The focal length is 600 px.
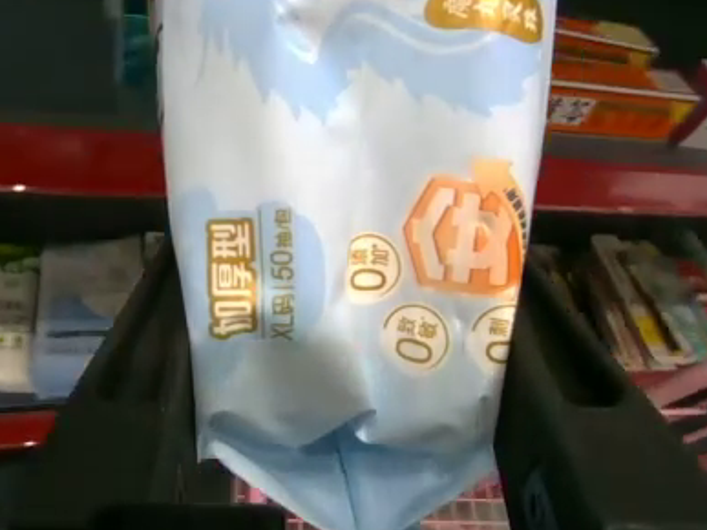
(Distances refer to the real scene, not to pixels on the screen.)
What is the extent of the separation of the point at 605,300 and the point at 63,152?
916mm

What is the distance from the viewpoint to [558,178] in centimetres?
46.9

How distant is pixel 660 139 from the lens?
0.524m

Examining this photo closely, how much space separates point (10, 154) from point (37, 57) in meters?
0.074

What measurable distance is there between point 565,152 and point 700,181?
0.143 m

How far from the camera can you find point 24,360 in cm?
61.6

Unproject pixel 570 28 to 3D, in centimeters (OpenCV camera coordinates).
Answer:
(17.5, -19.4, 50.9)

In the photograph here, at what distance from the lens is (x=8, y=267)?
67.9 cm

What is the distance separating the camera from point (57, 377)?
604 millimetres

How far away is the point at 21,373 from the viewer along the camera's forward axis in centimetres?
60.8

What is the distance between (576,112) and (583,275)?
0.659 metres

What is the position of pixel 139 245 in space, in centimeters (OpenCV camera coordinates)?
(-27.3, -2.3, 73.2)

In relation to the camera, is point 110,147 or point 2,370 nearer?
point 110,147

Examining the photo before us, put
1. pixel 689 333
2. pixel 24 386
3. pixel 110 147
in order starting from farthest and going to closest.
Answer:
pixel 689 333 → pixel 24 386 → pixel 110 147

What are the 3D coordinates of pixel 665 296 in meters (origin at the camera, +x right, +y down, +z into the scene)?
(0.525, 0.054, 1.092)

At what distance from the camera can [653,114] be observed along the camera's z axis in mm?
499

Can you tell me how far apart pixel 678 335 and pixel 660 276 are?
124 millimetres

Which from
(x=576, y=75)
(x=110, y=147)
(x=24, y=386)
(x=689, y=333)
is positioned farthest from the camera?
(x=689, y=333)

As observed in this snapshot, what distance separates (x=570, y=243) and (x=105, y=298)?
0.806 meters

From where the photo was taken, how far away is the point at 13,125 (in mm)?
309

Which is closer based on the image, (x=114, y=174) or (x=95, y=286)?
(x=114, y=174)

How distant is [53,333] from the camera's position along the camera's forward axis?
24.24 inches
